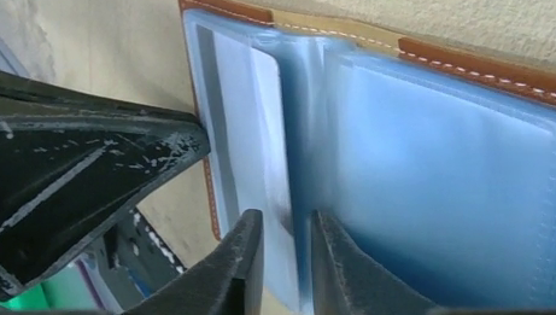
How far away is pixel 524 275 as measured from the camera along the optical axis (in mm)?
102

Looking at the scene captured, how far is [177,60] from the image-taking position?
0.206 meters

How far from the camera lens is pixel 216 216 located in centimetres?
21.5

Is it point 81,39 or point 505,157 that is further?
point 81,39

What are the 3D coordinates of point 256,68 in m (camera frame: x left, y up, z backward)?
(0.006, 0.025, -0.149)

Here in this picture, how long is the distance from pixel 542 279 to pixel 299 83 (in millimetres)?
76

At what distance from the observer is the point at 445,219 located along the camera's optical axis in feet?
0.377

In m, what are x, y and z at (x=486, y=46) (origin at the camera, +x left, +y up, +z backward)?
(-0.039, 0.021, -0.097)

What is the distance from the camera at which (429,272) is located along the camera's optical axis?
124 millimetres

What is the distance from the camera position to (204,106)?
17.8cm

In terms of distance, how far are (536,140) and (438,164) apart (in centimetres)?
2.4

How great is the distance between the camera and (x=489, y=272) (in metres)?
0.109

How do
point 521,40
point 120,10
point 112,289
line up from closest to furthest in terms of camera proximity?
point 521,40, point 120,10, point 112,289

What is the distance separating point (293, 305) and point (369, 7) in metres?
0.103

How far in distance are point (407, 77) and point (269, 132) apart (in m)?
0.053

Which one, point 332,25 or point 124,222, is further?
point 124,222

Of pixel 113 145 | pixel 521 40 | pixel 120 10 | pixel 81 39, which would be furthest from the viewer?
pixel 81 39

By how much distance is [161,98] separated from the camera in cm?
23.3

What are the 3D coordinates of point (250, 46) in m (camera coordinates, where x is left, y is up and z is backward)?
(0.008, 0.031, -0.148)

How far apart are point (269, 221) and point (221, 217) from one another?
0.113ft

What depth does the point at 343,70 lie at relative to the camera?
12.8 cm

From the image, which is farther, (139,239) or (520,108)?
(139,239)

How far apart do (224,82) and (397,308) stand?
106mm
